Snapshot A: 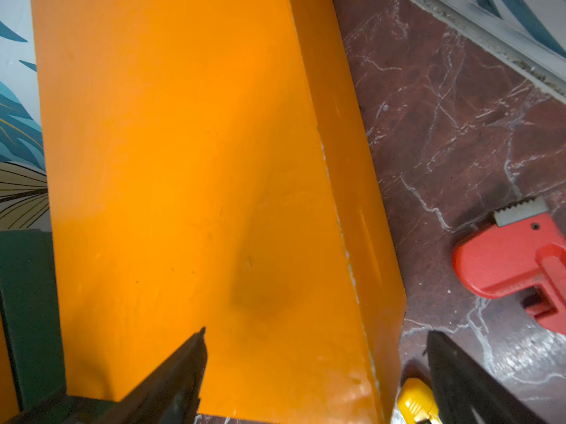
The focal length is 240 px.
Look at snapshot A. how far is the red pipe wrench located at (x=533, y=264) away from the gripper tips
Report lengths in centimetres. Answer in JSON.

{"result_cm": 14}

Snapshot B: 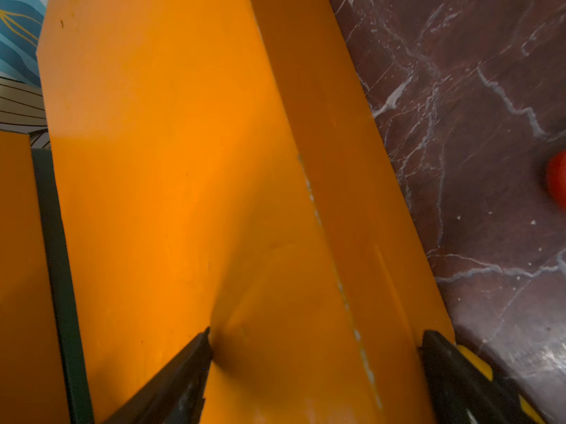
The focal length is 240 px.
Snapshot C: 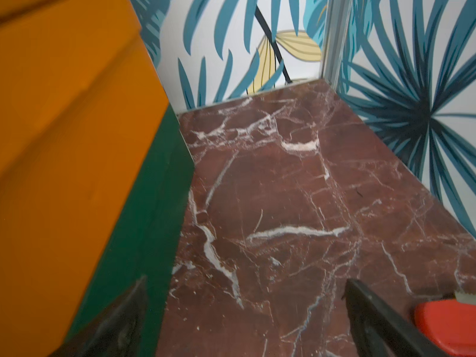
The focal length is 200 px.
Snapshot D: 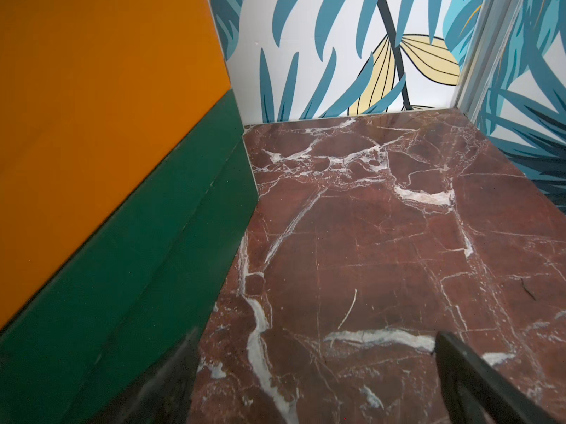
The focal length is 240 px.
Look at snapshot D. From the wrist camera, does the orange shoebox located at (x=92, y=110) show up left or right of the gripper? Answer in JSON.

{"result": "left"}

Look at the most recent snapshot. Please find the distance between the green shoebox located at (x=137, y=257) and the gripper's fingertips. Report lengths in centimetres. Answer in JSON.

{"result_cm": 10}

